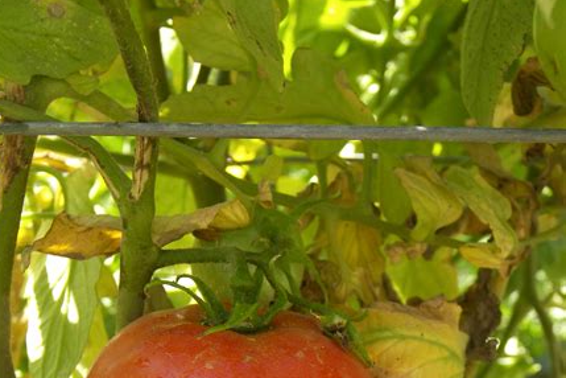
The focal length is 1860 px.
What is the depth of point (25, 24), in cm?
48.9
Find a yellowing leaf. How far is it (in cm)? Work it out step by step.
Location: (111, 229)
Edges: (34, 242), (248, 213)
Apparent span = √((248 − 34)² + (242 − 213)²) = 216 px
Actual span ≈ 5.9 cm
Distance from the camera = focal length × actual span ÷ apparent span = 1860 × 5.9 ÷ 216 = 50.8 cm
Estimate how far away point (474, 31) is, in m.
0.54
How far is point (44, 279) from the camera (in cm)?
59.8
